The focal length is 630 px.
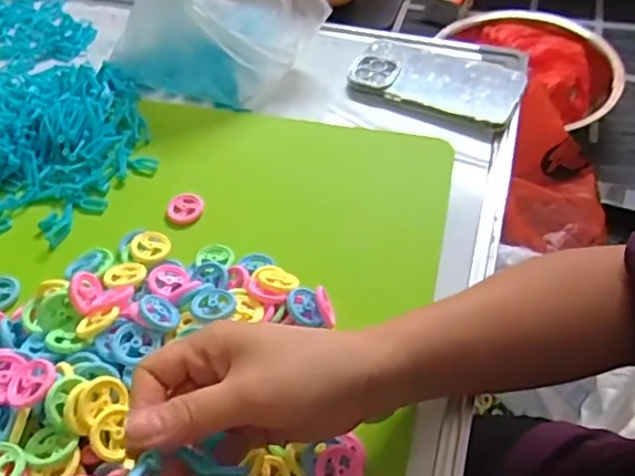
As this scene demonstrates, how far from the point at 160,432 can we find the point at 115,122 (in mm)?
357

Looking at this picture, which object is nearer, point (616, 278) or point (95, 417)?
point (95, 417)

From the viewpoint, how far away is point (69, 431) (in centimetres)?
37.7

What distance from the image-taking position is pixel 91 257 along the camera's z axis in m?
0.482

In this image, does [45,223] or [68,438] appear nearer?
[68,438]

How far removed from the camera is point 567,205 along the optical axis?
917 mm

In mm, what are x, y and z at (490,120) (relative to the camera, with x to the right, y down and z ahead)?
(157, -107, 564)

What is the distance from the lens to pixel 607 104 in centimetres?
111.5

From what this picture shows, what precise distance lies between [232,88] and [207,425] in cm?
36.4

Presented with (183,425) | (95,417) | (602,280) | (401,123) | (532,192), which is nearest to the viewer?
(183,425)

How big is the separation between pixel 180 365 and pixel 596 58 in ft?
3.513

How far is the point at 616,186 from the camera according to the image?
3.497 ft

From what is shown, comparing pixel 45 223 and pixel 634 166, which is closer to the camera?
pixel 45 223

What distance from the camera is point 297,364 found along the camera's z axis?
330mm

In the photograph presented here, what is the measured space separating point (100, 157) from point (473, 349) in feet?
1.170

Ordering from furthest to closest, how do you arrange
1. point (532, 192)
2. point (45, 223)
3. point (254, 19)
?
point (532, 192), point (254, 19), point (45, 223)

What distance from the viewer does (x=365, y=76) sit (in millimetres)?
603

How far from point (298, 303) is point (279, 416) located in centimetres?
12.9

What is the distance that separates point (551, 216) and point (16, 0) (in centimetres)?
74.8

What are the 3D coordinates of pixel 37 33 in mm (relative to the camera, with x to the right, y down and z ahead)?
(-302, -221, 682)

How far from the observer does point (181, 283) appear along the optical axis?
0.469 metres

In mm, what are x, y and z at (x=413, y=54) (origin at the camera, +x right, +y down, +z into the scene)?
(96, -182, 617)

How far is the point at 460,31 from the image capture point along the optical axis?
4.099 feet
